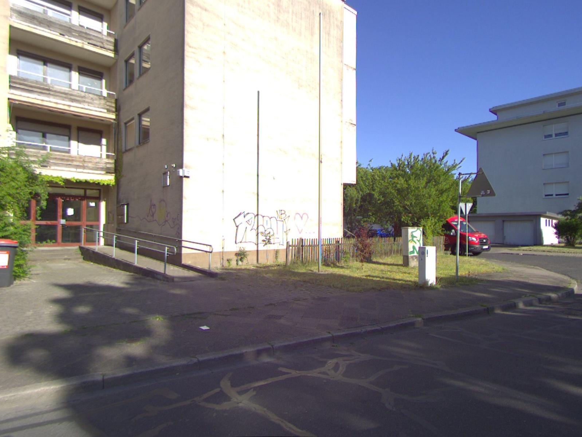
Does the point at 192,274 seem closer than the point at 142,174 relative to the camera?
Yes

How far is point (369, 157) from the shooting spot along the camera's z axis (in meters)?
58.6

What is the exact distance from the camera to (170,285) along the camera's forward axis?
8.54m

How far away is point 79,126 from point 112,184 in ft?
10.1

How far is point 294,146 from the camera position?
50.1ft

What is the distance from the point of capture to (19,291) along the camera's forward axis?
7477mm

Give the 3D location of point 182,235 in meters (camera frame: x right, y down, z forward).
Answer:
(-3.57, 0.54, 11.64)

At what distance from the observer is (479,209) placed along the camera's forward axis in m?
40.3

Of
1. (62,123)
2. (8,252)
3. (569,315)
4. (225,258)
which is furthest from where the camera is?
(62,123)

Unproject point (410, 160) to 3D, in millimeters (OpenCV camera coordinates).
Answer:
(6562, -3100, 20067)

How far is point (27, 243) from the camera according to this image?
8.95m

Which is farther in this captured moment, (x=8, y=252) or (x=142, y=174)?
(x=142, y=174)

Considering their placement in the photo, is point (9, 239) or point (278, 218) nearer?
point (9, 239)

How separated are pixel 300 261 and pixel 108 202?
34.9 ft

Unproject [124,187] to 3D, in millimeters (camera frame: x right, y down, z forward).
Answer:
(-7353, -1308, 15517)

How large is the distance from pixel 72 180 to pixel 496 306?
17004mm

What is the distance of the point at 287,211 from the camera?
1495cm

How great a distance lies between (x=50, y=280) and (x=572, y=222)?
113 feet

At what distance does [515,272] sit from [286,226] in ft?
26.8

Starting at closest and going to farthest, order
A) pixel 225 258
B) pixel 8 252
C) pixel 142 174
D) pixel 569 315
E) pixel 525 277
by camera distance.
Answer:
pixel 569 315 → pixel 8 252 → pixel 525 277 → pixel 225 258 → pixel 142 174

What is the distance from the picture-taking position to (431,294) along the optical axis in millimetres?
8189

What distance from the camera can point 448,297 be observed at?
25.9ft

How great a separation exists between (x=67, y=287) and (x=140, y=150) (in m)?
7.47
